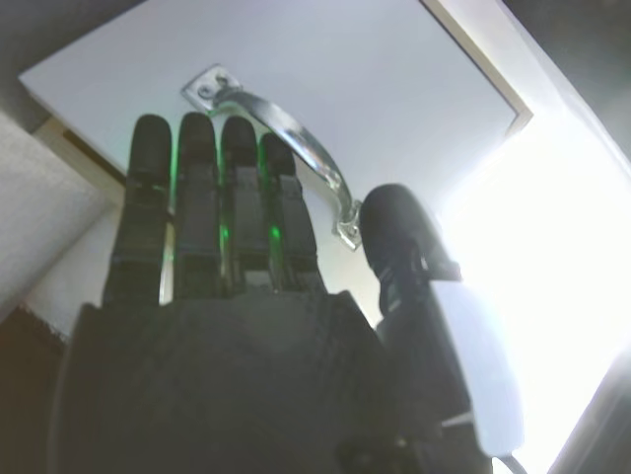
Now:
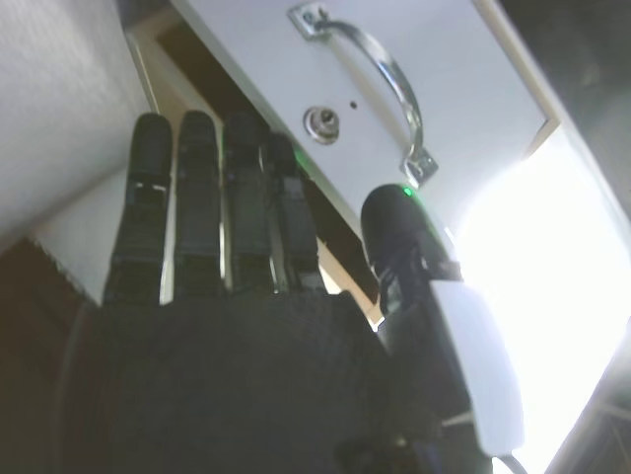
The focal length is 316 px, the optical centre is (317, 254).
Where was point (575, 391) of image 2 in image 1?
[589, 371]
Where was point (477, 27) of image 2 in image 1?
[424, 22]
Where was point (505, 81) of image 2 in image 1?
[463, 81]
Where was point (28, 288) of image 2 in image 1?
[40, 337]
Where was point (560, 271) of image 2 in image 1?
[565, 249]
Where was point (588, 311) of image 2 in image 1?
[598, 287]
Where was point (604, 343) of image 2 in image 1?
[619, 318]
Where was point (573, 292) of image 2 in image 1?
[580, 269]
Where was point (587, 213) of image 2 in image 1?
[591, 181]
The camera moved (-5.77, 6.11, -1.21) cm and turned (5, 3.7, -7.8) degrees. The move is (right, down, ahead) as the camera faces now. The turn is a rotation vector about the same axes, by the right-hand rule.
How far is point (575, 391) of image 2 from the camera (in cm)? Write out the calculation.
Same point in image 1: (589, 371)
Lens distortion: too large to triangulate
Depth by eye: about 52.1 cm
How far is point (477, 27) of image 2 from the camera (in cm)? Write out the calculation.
Same point in image 1: (424, 22)
Lens distortion: too large to triangulate
Depth by eye: about 29.6 cm
